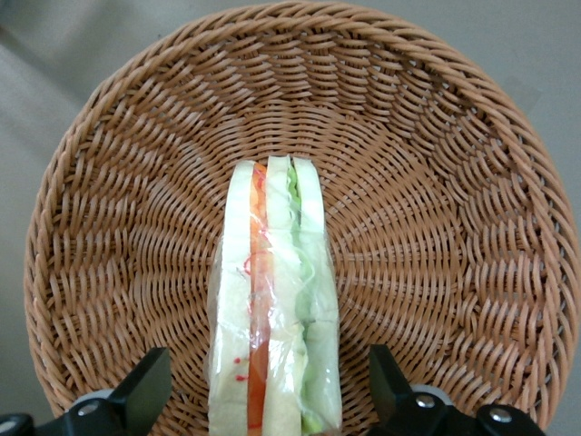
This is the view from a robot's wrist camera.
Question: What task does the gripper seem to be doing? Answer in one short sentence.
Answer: It seems to be picking up a wrapped sandwich from a basket or placing it there.

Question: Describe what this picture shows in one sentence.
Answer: A sandwich in clear wrapping lies in a round brown woven basket on a grey surface, with two gripper fingers at the bottom edge of the view.

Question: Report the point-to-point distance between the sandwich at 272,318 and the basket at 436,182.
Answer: 5.6 inches

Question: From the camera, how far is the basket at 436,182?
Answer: 8.6 inches

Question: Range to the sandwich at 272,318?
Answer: 5.3 inches

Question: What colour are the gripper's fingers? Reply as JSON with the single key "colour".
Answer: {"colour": "black"}

